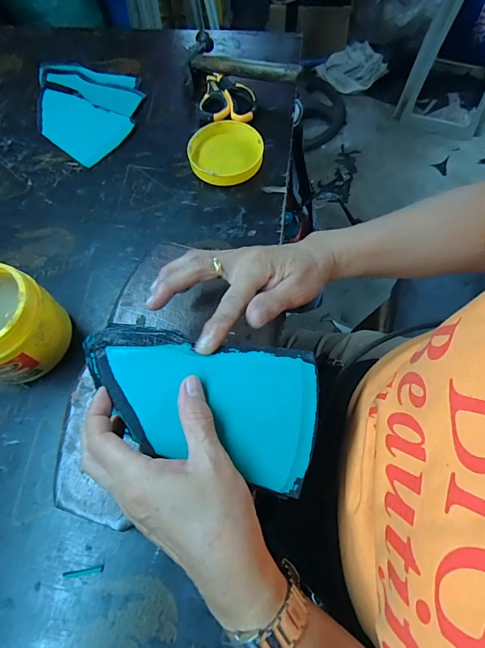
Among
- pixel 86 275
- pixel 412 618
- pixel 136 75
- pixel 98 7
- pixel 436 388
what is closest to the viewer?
pixel 412 618

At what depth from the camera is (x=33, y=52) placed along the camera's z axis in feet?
1.985

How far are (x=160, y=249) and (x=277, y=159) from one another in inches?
7.76

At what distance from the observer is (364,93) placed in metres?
1.542

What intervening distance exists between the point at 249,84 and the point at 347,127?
45.00 inches

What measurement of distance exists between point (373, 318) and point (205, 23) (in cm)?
175.4

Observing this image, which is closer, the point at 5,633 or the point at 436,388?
the point at 436,388

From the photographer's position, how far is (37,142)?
511 millimetres

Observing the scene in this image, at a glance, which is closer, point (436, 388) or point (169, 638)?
point (436, 388)

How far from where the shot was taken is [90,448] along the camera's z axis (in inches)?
9.34

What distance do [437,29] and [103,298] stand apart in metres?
1.376

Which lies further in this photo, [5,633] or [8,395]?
[8,395]

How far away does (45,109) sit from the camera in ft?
1.725

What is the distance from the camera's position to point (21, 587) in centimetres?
29.6

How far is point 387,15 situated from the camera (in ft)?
4.796

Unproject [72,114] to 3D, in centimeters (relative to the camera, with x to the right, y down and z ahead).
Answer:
(-24.0, -29.5, 52.1)

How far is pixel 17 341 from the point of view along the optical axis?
1.027ft

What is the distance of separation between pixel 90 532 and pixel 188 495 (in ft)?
0.519

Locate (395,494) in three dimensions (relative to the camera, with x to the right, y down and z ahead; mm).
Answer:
(92, 103, 223)

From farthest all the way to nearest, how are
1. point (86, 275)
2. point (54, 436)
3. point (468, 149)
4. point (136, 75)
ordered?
point (468, 149) > point (136, 75) > point (86, 275) > point (54, 436)

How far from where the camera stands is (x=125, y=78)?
1.811 feet

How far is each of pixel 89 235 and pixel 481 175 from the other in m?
1.478

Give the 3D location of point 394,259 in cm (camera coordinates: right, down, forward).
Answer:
(14.1, -6.0, 34.1)
